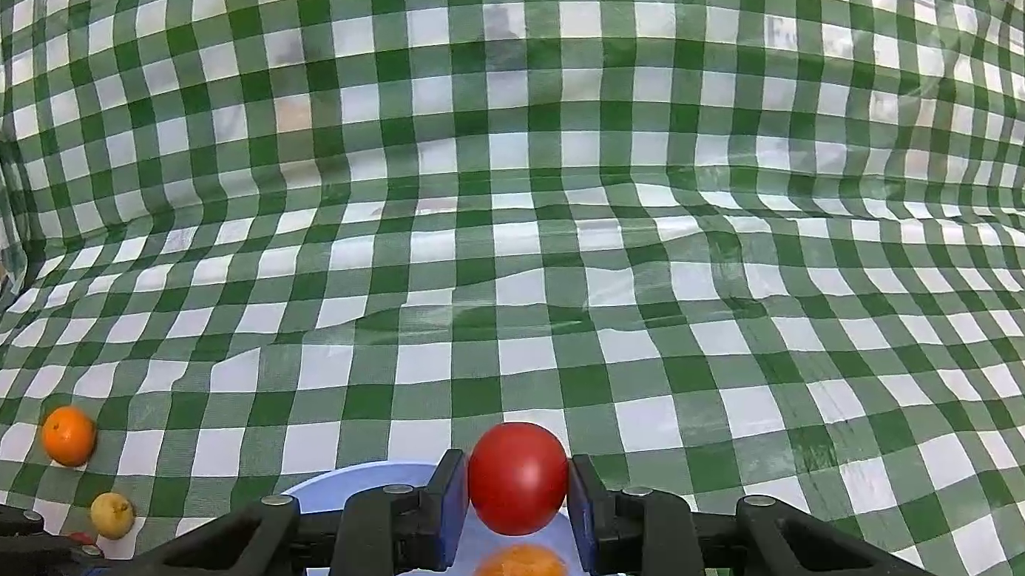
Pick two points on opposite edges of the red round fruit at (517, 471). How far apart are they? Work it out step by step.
Actual size: about 2.9 cm
Opposite edges: (517, 422), (517, 534)
Apparent size = 534 - 422 = 112 px
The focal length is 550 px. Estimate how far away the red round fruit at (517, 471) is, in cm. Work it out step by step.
Distance from the camera = focal length * actual size / apparent size = 550 * 2.9 / 112 = 14.2 cm
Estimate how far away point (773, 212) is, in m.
0.44
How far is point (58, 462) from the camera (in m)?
0.25
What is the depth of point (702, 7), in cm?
38.4
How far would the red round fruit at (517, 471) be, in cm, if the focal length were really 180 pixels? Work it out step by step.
Distance from the camera = focal length * actual size / apparent size = 180 * 2.9 / 112 = 4.7 cm
